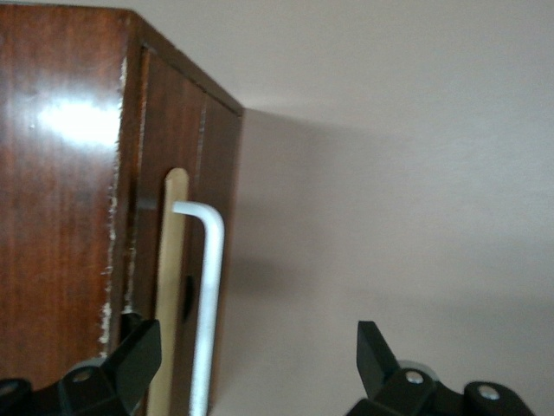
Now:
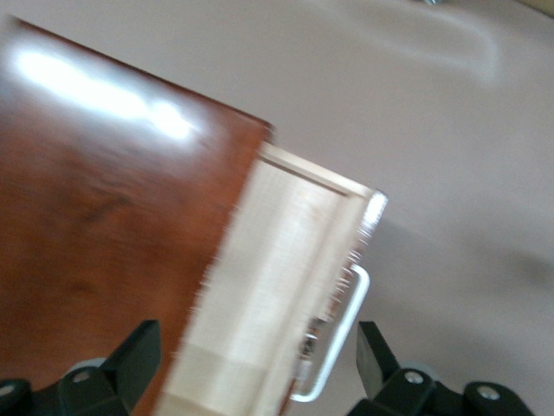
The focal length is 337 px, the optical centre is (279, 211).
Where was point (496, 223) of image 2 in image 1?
out of view
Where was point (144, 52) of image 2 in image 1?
hidden
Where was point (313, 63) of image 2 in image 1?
out of view
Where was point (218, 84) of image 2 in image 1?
hidden
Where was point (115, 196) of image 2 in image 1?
out of view
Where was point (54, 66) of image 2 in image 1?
out of view
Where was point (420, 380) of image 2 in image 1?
on the gripper
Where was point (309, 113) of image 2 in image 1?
[276, 31]
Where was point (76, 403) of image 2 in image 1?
on the gripper
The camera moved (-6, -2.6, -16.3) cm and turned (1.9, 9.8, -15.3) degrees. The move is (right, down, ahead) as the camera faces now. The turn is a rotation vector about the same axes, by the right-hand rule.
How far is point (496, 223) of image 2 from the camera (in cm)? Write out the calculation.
Match in image 1: out of view, so can't triangulate
Depth: about 51.4 cm
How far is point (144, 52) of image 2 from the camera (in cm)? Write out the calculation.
Match in image 1: hidden, so can't triangulate
Depth: about 51.3 cm
